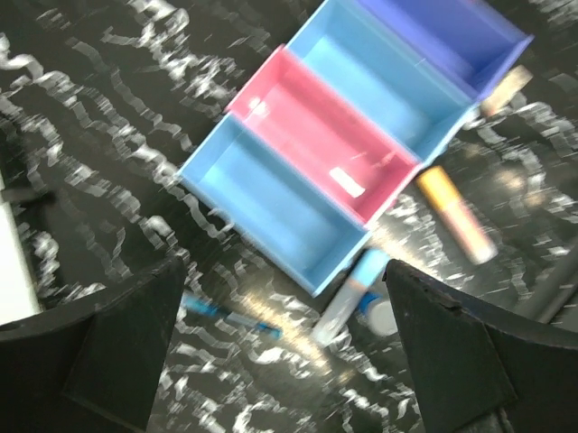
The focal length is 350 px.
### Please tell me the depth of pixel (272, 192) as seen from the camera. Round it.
roughly 0.38 metres

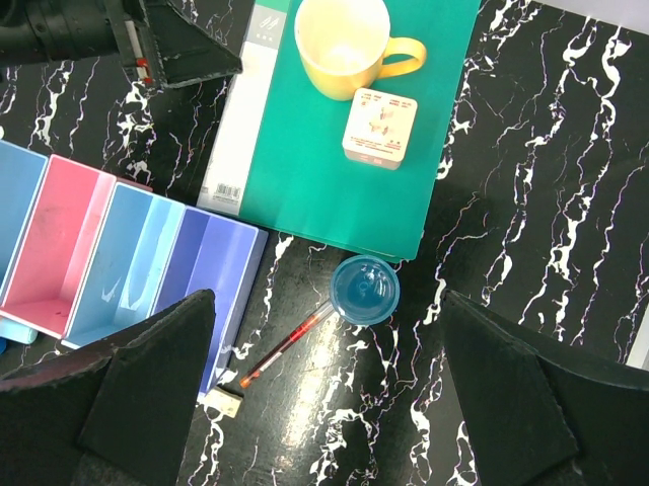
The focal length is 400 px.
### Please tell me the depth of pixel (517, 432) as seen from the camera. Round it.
roughly 0.09 metres

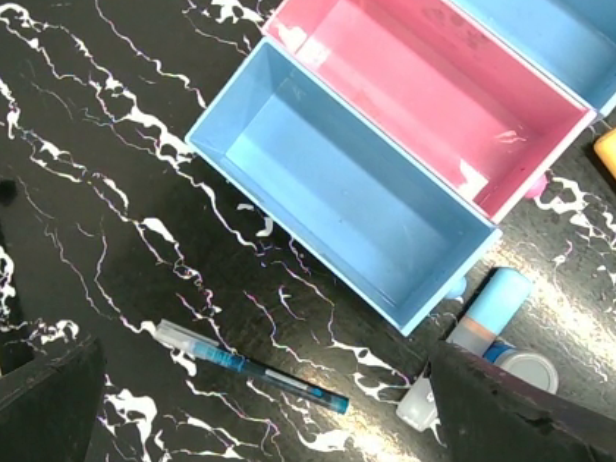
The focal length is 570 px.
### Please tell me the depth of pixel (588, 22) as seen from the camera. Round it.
roughly 0.37 metres

